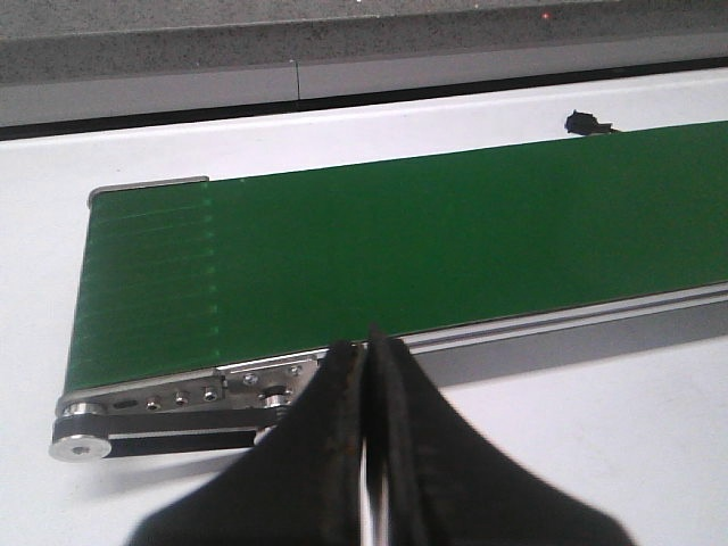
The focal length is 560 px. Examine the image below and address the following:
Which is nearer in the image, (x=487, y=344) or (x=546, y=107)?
(x=487, y=344)

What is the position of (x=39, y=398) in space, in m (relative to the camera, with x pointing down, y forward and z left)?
(0.095, 0.354, 0.205)

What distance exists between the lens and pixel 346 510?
0.066 m

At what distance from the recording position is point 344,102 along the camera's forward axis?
573mm

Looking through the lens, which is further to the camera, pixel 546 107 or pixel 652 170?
pixel 546 107

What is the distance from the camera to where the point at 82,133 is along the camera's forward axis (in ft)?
1.733

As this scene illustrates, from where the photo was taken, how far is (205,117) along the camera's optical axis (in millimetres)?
551

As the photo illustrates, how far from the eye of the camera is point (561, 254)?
35.4cm

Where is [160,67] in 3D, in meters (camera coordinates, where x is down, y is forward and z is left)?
(-0.160, 0.500, 0.182)

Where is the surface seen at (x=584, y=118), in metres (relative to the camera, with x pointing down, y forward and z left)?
(-0.126, 0.550, -0.215)

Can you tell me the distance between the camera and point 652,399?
364 millimetres

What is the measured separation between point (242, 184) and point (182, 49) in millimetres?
180

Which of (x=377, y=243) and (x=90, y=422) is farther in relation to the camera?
(x=377, y=243)

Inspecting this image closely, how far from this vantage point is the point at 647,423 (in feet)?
1.157

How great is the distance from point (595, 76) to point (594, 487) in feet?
1.491

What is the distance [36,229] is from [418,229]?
30.7cm

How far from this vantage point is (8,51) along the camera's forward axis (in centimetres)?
46.1

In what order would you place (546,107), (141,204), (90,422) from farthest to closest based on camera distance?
(546,107), (141,204), (90,422)

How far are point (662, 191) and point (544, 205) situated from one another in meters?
0.088

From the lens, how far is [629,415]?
0.356m

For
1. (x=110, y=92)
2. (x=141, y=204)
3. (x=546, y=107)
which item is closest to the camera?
(x=141, y=204)

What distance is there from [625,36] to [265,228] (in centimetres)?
44.6

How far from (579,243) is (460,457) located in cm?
31.4
